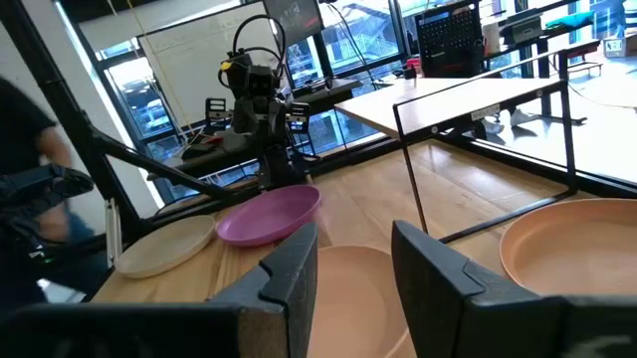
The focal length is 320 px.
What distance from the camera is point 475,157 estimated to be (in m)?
0.60

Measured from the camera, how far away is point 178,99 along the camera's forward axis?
185.9cm

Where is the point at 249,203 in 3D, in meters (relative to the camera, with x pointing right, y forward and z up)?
(-0.153, 0.663, -0.048)

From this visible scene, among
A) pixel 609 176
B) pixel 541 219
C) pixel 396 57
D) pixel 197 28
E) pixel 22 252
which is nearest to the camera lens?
pixel 541 219

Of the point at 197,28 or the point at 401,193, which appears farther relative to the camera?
the point at 197,28

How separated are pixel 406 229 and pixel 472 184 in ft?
1.52

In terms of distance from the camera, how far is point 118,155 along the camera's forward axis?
2.206 ft

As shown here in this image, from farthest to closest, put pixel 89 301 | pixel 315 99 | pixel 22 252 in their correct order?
pixel 315 99
pixel 22 252
pixel 89 301

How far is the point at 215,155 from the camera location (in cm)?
78.7

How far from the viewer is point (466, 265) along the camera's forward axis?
7.3 cm

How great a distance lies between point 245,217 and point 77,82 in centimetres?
248.9

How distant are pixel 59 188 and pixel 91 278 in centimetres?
21.2

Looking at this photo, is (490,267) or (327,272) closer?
(490,267)

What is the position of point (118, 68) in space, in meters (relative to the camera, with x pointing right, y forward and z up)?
(-1.715, 2.670, 0.937)

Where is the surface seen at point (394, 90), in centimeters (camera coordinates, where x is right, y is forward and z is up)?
(14.5, 66.3, 18.3)

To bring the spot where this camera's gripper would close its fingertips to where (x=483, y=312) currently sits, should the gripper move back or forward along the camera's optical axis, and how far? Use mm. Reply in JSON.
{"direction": "back", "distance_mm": 54}

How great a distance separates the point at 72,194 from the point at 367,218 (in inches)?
25.04

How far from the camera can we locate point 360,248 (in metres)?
0.40

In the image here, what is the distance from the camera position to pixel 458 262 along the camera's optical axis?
0.245 feet

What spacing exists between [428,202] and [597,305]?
0.48m

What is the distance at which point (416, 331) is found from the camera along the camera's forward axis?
0.268 ft

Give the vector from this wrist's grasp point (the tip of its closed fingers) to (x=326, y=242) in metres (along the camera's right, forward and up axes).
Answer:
(-0.006, 0.371, -0.074)

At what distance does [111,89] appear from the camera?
105.23 inches

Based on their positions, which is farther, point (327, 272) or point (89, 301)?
point (89, 301)

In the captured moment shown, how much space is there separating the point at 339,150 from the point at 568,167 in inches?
20.91

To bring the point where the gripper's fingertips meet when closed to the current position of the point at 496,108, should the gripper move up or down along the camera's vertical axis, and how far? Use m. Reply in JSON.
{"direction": "up", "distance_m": 0.096}

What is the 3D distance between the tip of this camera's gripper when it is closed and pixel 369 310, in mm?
254
